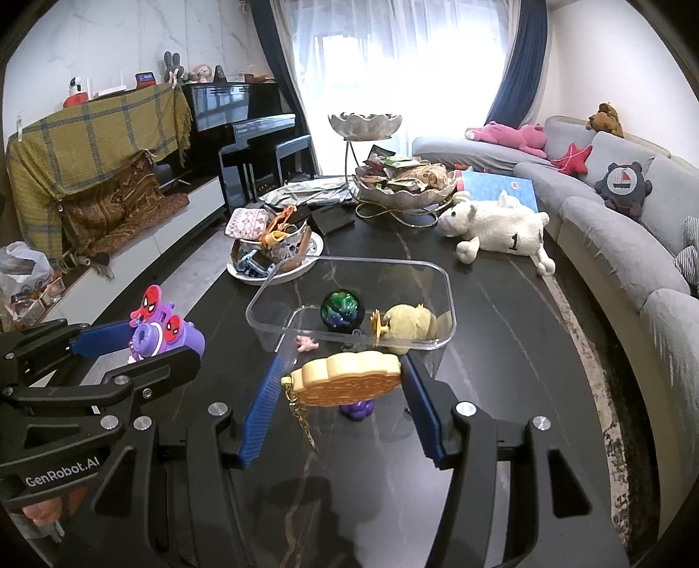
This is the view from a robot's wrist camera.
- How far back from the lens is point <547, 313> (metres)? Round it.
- 0.38 metres
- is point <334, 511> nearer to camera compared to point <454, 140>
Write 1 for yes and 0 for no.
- 1
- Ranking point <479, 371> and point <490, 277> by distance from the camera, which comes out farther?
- point <490, 277>
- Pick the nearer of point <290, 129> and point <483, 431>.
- point <483, 431>
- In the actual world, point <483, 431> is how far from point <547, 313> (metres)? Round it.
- 0.46 metres
